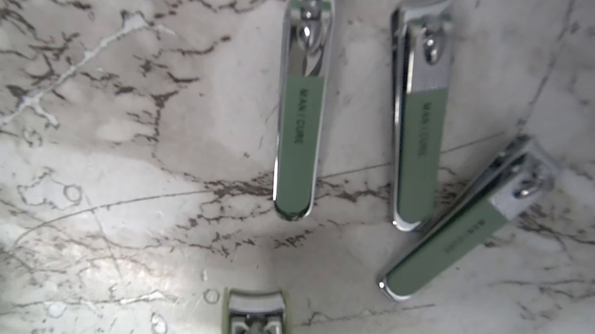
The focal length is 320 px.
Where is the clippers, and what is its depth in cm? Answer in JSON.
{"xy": [297, 111], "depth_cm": 8.4}
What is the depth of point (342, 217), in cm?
10.1
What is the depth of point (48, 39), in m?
0.089
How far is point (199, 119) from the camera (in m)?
0.094
